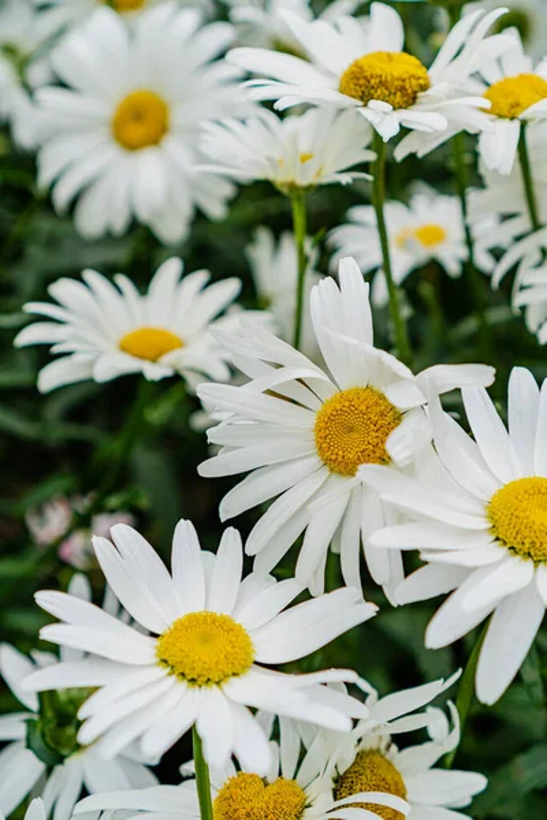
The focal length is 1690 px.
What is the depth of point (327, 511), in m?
0.414
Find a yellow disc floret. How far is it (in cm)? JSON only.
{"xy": [205, 648], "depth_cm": 38.8}
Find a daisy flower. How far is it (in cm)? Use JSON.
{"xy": [197, 649], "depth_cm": 38.7}
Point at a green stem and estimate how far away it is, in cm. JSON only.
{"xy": [386, 250], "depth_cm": 50.3}
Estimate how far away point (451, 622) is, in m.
0.371
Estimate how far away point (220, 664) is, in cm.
38.2
